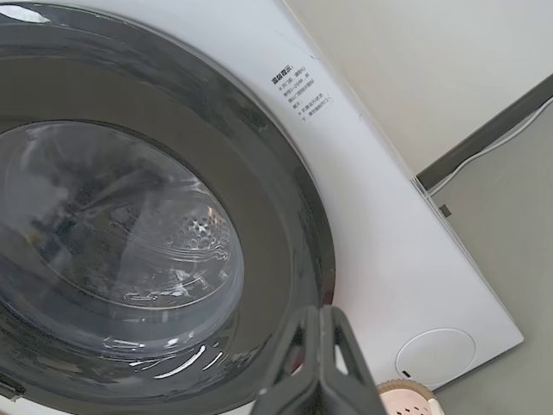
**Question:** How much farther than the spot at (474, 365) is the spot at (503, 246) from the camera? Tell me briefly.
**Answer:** Something like 123mm.

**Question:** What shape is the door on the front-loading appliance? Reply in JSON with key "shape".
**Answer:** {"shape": "round"}

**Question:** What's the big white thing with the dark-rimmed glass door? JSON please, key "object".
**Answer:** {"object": "washing machine"}

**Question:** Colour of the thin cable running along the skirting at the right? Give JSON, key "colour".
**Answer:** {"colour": "white"}

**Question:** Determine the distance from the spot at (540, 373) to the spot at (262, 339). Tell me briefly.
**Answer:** Estimated: 369mm.

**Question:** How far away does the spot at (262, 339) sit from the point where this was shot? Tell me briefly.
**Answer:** Roughly 500mm.

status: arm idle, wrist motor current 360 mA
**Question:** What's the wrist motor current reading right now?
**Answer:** The wrist motor current is 360 mA.

